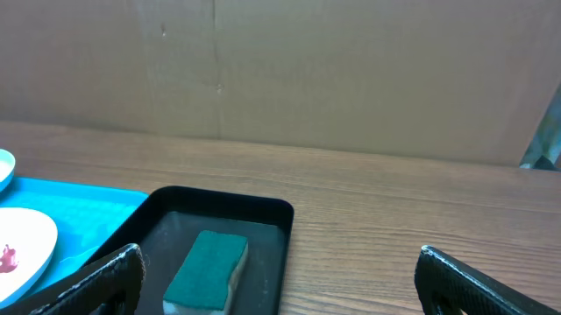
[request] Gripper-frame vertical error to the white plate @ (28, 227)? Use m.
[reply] 0.148 down
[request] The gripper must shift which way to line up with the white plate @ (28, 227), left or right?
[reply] left
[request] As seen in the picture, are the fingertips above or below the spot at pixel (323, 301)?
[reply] above
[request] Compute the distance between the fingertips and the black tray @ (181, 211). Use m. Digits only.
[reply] 0.330
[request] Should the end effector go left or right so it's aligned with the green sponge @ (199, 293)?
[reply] left
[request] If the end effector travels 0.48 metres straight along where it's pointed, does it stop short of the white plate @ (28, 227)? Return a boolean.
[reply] false
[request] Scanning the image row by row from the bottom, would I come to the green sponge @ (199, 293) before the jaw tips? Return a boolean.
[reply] true
